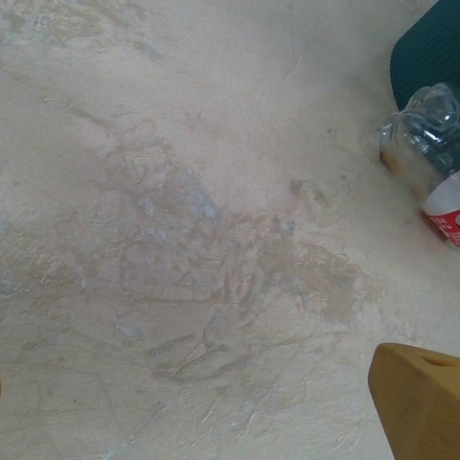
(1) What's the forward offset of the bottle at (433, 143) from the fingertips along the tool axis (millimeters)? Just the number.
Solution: 165
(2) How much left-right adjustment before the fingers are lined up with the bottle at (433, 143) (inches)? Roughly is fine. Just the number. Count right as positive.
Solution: 6
